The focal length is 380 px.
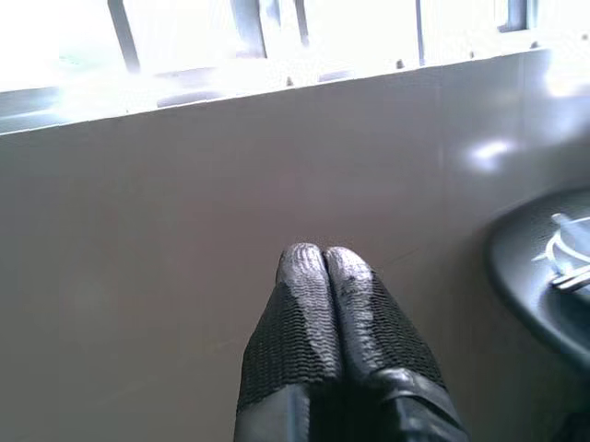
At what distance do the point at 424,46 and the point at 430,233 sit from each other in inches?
10.91

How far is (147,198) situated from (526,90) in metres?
0.55

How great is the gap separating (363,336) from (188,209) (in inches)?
12.97

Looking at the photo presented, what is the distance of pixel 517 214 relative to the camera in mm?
584

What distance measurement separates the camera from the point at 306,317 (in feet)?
0.21

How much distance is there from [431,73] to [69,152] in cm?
41.7

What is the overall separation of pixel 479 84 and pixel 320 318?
0.55 m

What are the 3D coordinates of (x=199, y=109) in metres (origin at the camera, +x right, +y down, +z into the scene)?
(-0.093, -0.106, 0.359)

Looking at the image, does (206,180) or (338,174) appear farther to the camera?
(338,174)

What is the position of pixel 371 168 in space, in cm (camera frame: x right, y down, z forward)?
(9.2, -6.1, 45.8)

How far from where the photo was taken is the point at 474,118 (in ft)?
1.69

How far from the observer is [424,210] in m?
0.51

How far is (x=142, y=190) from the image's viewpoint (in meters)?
0.35

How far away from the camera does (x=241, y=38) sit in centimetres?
48.3

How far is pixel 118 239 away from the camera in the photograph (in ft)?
1.14

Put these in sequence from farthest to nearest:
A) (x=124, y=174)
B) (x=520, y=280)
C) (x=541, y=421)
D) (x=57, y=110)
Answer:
(x=541, y=421) → (x=520, y=280) → (x=57, y=110) → (x=124, y=174)

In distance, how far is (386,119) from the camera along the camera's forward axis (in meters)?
0.45

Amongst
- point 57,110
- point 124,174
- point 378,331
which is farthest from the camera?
point 57,110

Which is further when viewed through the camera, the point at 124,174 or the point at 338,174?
the point at 338,174

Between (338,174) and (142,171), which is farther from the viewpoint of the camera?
(338,174)

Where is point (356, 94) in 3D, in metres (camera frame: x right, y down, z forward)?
(0.069, -0.144, 0.431)

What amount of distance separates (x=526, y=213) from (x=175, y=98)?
53.4 cm

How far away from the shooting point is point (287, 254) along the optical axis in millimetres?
87
